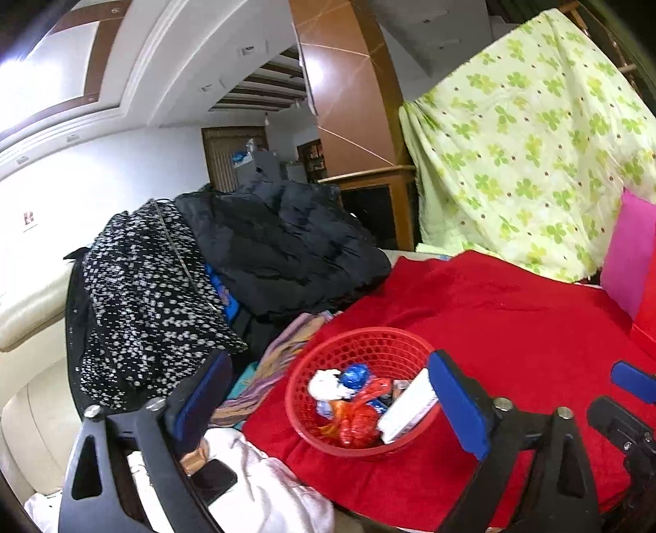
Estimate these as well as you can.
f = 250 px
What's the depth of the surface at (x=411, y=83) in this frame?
Approximately 327 cm.
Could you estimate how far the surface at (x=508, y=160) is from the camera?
The surface at (x=508, y=160) sits about 81 cm away.
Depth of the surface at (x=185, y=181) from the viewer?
Close to 350 cm.
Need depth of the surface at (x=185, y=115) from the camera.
It's 297 cm away.
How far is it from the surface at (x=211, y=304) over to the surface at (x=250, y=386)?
It's about 20 cm.
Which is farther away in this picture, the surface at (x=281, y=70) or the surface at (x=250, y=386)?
The farther one is the surface at (x=281, y=70).
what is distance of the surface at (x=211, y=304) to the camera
51 cm from the camera.
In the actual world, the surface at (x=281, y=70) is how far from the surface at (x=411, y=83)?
roughly 228 cm
